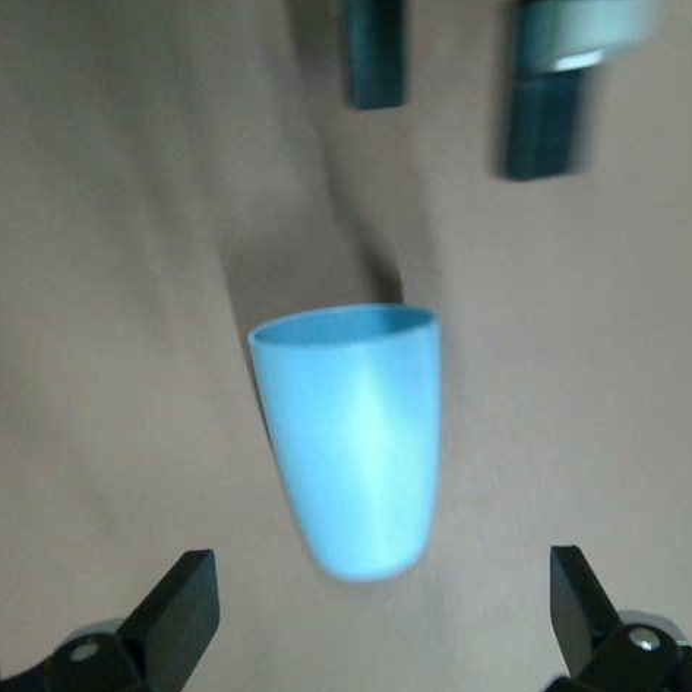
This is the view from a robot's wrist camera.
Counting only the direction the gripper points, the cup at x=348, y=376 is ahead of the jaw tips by 57 millimeters.
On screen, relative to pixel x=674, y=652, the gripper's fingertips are higher.
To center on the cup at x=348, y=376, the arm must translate left.
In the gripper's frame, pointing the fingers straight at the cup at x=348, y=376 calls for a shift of 16 millimeters to the left and 44 millimeters up.
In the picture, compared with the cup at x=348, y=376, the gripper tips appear lower.
